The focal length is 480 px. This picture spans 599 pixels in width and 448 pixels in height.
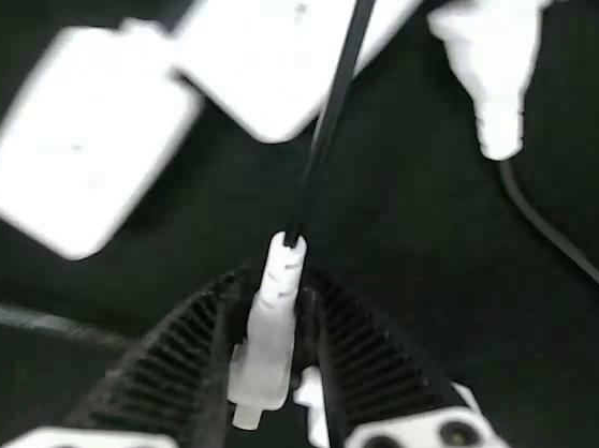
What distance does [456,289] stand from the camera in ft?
0.480

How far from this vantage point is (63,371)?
16.3cm

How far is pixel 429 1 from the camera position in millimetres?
116

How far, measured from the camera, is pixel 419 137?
0.129 meters

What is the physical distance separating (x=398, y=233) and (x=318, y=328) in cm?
4.4

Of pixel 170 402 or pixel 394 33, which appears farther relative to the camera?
pixel 394 33

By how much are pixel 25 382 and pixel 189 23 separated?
0.433 feet

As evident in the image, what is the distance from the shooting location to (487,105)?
4.66 inches

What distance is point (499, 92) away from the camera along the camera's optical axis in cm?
11.6

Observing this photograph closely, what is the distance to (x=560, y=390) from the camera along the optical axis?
16.0cm

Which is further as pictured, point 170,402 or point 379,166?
point 379,166

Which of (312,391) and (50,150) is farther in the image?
(312,391)

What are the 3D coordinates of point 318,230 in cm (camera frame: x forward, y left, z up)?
(14.1, -0.5, -0.2)

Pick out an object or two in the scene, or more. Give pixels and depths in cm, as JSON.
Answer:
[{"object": "white two-prong plug", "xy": [266, 336], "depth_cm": 12.2}]

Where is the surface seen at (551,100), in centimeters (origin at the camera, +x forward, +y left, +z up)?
(12.4, -6.6, 3.2)

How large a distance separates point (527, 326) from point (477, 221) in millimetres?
41

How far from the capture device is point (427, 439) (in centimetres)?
7.6

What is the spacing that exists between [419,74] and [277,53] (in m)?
0.040
